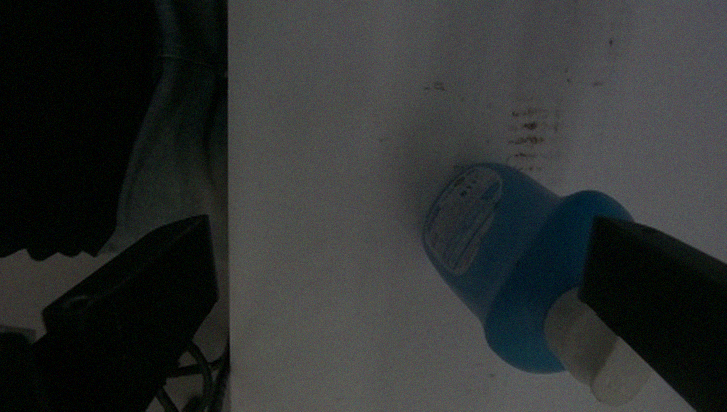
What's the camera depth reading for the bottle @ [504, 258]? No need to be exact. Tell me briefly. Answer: The scene depth at the bottle @ [504, 258] is 16 cm.
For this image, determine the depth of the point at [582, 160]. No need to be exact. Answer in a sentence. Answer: The camera sees the point at [582, 160] at a depth of 30 cm.
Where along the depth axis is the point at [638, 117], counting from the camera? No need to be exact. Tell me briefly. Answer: The depth of the point at [638, 117] is 30 cm.
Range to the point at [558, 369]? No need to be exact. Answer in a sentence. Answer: The z-distance from the camera to the point at [558, 369] is 15 cm.
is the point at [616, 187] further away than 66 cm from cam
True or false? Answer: false
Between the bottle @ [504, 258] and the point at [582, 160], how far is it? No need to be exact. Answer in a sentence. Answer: From the point at [582, 160] to the bottle @ [504, 258] it is 19 cm.
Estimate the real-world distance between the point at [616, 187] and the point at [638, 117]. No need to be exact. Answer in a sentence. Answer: The vector from the point at [616, 187] to the point at [638, 117] has a length of 6 cm.
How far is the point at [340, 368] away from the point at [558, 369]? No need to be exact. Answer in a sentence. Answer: Taking depth into account, the point at [340, 368] and the point at [558, 369] are 22 cm apart.
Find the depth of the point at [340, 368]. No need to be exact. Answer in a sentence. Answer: Looking through the camera, the point at [340, 368] is about 33 cm away.
